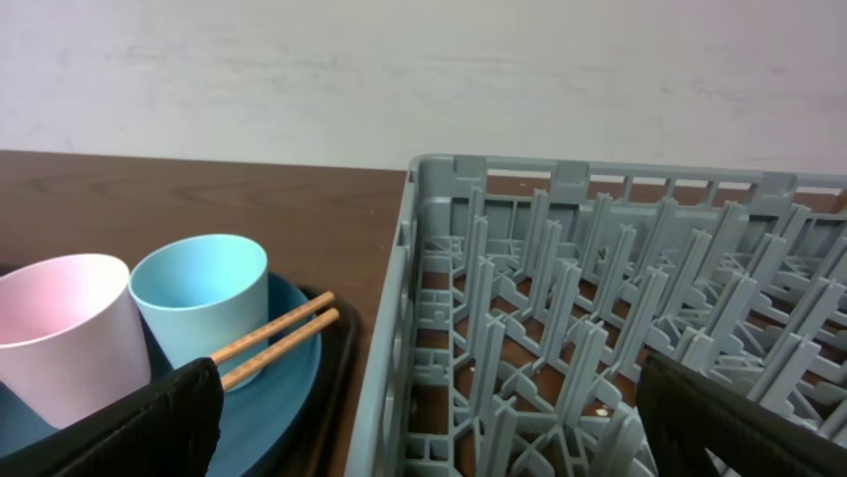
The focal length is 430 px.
What's the remaining forward stroke to the pink cup? Looks like 10.1 centimetres.
how much do we translate the arm in the plane at right angles to the fingers to target the blue plate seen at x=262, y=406 Shift 10.2 centimetres left and 14.2 centimetres down.
With respect to the gripper, is the pink cup located on the left or on the right? For the pink cup, it's left.
how far is the blue plate in front of gripper along the direction its pointing 13.2 centimetres.
